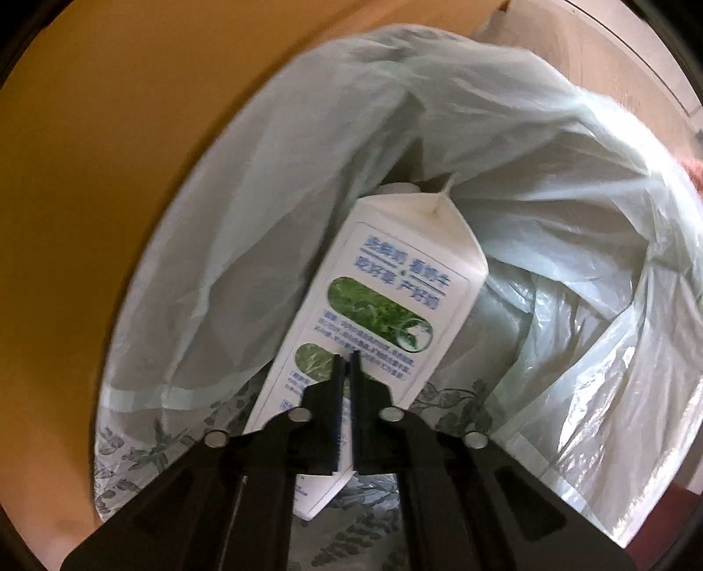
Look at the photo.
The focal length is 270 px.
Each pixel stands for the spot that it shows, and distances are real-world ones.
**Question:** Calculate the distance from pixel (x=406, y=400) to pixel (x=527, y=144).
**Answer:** 13.0 cm

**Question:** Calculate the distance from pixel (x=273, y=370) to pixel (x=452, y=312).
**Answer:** 7.8 cm

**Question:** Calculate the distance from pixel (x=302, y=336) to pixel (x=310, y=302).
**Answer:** 1.4 cm

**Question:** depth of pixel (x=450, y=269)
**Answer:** 9.6 cm

